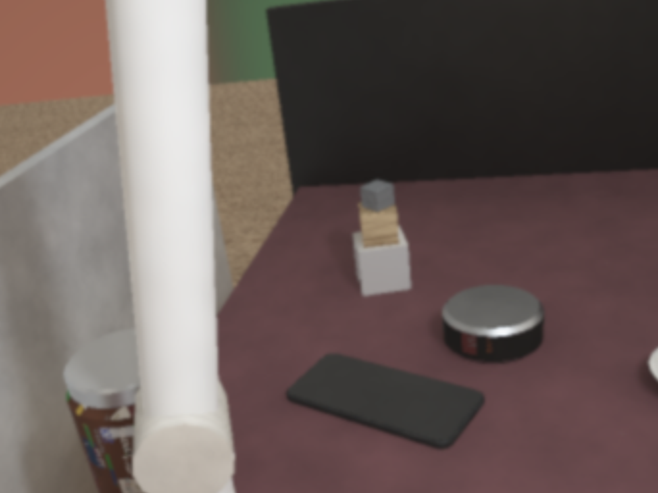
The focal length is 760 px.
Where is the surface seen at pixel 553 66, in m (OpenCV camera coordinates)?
(0.269, -0.214, 0.970)

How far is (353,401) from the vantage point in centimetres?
60.7

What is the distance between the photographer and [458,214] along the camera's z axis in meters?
0.946

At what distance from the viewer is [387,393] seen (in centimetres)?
61.2

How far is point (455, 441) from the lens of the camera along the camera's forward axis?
1.832ft

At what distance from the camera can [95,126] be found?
827 millimetres

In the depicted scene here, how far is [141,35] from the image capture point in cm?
31.9

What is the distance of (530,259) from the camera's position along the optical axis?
0.817 meters

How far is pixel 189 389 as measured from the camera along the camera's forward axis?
389mm

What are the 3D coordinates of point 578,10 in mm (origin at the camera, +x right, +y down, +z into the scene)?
(286, -270, 940)

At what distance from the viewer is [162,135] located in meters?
0.335

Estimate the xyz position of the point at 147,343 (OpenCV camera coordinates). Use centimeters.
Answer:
(-9.3, 5.0, 37.9)
